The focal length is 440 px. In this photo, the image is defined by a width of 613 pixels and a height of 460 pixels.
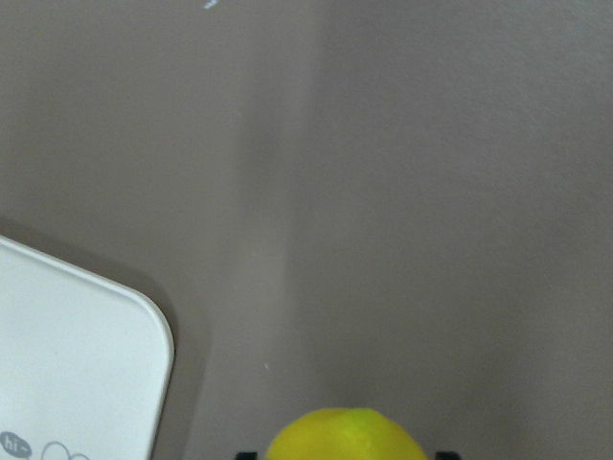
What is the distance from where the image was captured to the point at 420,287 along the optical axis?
0.725 ft

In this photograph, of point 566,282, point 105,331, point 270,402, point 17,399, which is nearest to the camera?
point 566,282

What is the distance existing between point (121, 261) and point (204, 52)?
5.20 inches

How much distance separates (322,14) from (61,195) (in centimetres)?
19.2

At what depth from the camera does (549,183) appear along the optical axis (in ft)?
0.661

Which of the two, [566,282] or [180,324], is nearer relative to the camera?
[566,282]

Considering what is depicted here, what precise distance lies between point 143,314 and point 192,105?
0.126 metres

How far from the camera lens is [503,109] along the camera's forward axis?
0.204m

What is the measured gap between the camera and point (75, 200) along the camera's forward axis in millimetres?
276

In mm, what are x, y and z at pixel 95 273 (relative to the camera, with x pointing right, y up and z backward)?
(-132, -28, -274)

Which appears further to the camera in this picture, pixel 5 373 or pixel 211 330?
pixel 5 373

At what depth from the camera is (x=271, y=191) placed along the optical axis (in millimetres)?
239

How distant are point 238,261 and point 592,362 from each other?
18.0 centimetres

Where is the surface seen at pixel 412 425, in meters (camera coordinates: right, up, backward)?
(0.054, -0.101, -0.227)

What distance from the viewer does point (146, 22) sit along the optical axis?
0.253 m

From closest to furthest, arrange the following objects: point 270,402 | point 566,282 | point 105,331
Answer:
point 566,282
point 270,402
point 105,331

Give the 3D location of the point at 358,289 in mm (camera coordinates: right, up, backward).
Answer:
(26, -32, -230)

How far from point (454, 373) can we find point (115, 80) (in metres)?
0.249

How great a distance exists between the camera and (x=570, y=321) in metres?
0.203

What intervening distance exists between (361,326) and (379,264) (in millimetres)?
34

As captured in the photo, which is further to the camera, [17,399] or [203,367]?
[17,399]

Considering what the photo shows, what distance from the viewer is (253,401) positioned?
25.1 cm

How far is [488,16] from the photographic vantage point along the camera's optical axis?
203 millimetres
